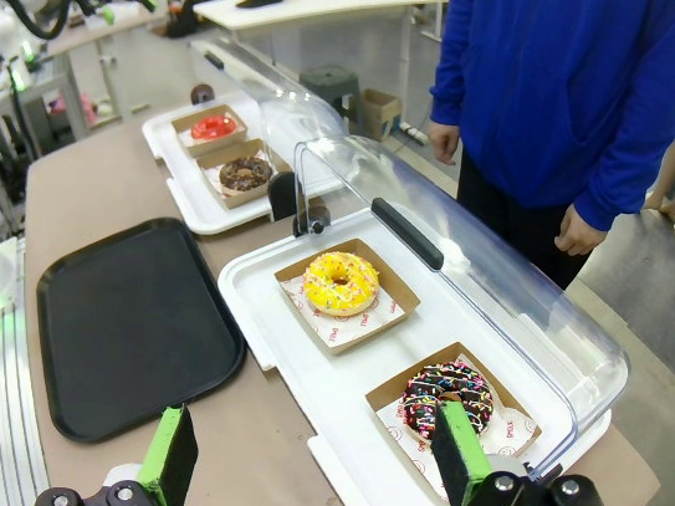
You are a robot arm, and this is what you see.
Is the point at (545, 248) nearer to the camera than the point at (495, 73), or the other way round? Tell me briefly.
That's the point at (495, 73).

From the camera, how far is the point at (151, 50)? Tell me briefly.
About 2.795 meters from the camera.

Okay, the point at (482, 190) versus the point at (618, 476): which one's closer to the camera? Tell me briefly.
The point at (618, 476) is closer to the camera.

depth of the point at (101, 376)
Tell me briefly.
It's about 0.495 meters away.

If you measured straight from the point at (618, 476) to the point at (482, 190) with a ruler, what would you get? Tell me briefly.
Somewhere around 0.639 meters.

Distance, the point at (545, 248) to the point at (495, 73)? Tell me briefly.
Looks like 0.356 meters.

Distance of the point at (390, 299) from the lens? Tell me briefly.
The point at (390, 299) sits about 0.559 meters away.

